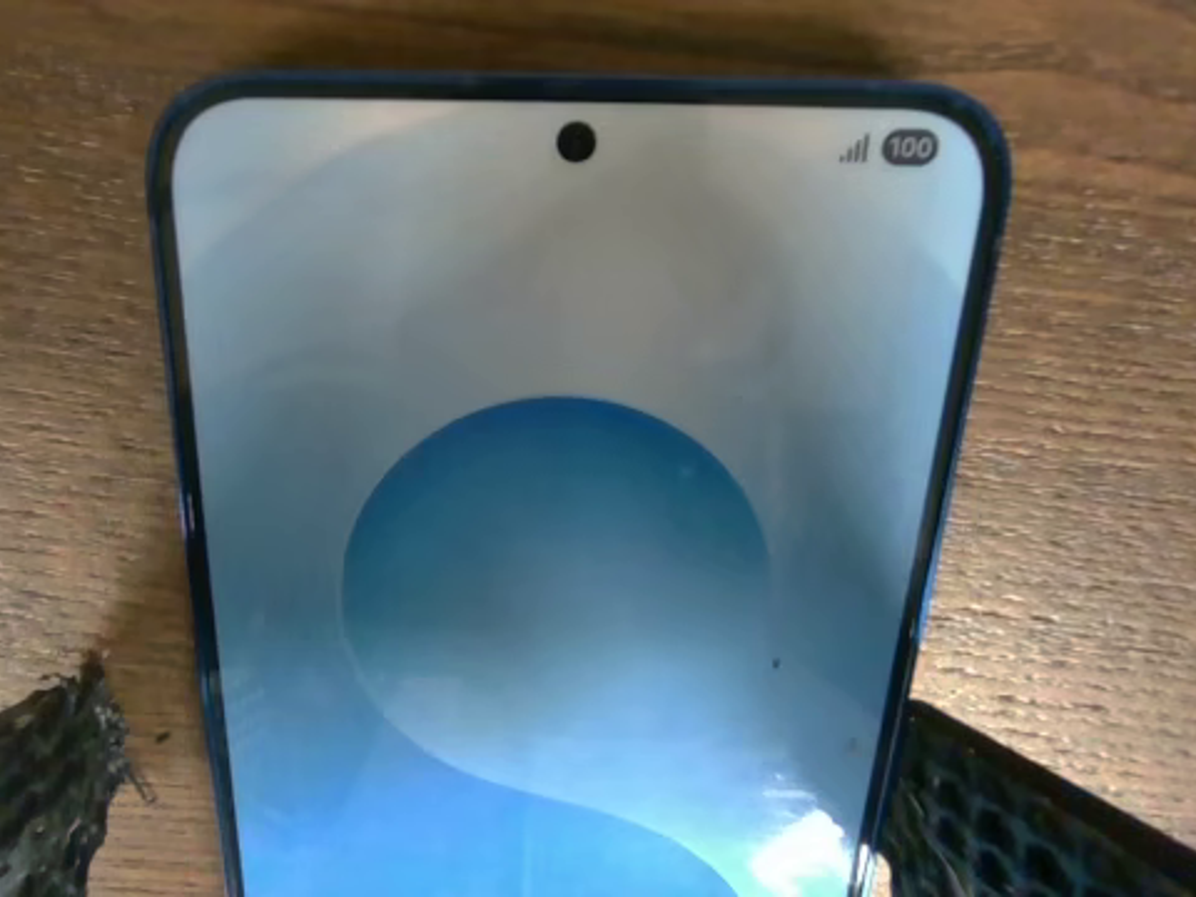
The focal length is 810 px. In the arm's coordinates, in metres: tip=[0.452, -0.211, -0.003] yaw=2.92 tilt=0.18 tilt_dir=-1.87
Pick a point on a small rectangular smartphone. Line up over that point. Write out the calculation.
Small rectangular smartphone: pixel (571, 310)
Spot straight below the gripper: (496, 736)
Error right in the image ≈ 0.007 m
Error up in the image ≈ 0.051 m
Image right, in the arm's axes = (cos(yaw), sin(yaw)) = (cos(2.92), sin(2.92)) = (-0.976, 0.220)
Image up, in the arm's axes = (-sin(yaw), cos(yaw)) = (-0.220, -0.976)
Move = error right × image right + error up × image up = 0.007 × (-0.976, 0.220) + 0.051 × (-0.220, -0.976) = (-0.018, -0.048) m
New position = tip + move = (0.452, -0.211) + (-0.018, -0.048) = (0.434, -0.259) m
Distance to move = √((-0.018)² + (-0.048)²) = 0.051 m
Lined up before the move (within 0.02 m)? 0.051 ≥ 0.02, so no
